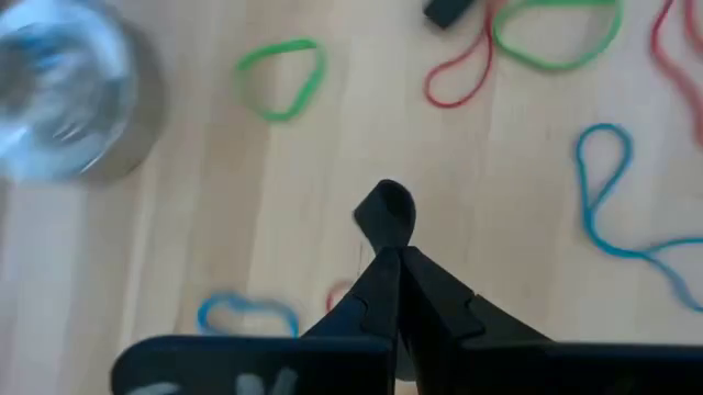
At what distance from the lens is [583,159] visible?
207 mm

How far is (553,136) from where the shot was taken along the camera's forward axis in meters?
0.210

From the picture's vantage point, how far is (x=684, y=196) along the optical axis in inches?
7.79

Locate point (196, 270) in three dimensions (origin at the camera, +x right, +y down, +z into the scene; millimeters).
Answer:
(-112, 48, 249)

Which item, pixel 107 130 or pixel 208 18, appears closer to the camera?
pixel 107 130

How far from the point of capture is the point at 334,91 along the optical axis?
234mm

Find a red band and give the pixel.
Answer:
(461, 71)

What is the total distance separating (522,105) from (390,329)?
197 millimetres

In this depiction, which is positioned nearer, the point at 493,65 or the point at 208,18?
the point at 493,65

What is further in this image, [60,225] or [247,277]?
[60,225]

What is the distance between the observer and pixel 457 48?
8.69 inches

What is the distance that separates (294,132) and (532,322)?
190mm

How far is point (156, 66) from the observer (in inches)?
9.81

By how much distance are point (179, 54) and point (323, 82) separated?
0.111m

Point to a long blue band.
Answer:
[590, 217]

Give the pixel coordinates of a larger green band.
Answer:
[555,32]

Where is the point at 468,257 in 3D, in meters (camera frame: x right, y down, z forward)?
(0.070, 0.034, 0.218)

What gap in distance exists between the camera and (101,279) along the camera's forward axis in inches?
10.34

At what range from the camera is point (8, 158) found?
0.778 feet

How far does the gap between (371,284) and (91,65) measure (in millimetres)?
249
